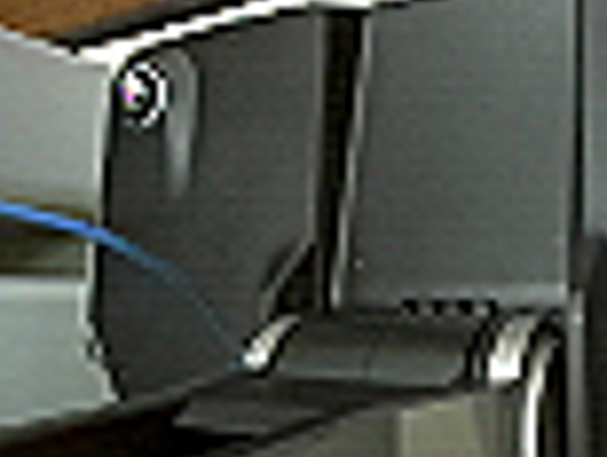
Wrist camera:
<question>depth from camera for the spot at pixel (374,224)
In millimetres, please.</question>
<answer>519 mm</answer>
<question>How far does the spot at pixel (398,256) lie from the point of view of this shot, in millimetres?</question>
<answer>501 mm</answer>
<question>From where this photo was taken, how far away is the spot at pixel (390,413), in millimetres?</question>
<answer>270 mm</answer>
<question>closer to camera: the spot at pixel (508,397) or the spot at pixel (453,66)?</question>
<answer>The spot at pixel (508,397)</answer>
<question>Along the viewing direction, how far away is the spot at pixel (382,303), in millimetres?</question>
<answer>499 mm</answer>
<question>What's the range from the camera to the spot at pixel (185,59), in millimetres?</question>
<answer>614 mm</answer>
